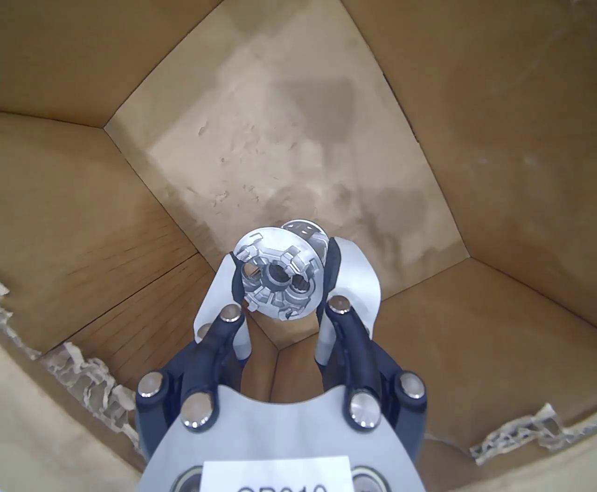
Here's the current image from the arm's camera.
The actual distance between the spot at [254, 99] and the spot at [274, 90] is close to 1.8 centimeters.
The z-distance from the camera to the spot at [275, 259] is 11.0 centimeters.
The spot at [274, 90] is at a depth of 17.8 centimeters.
